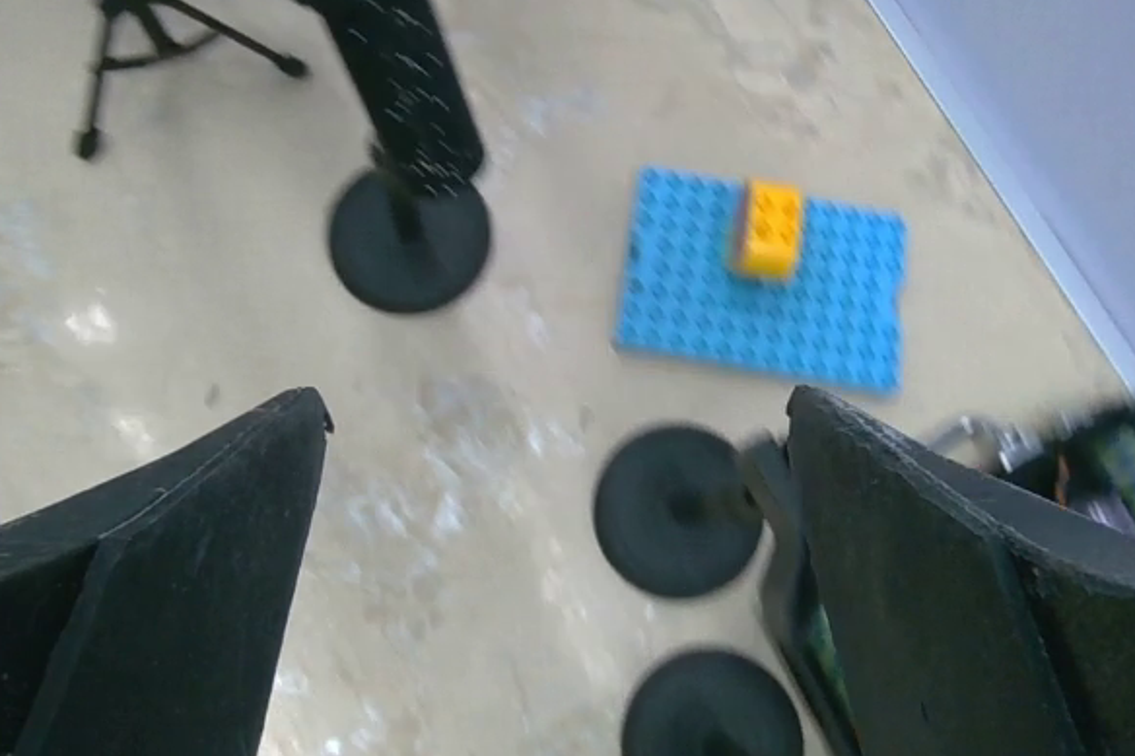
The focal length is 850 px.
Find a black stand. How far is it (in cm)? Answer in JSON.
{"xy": [675, 512], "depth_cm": 52.6}
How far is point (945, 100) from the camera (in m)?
0.647
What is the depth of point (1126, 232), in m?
0.575
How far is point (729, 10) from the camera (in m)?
0.650
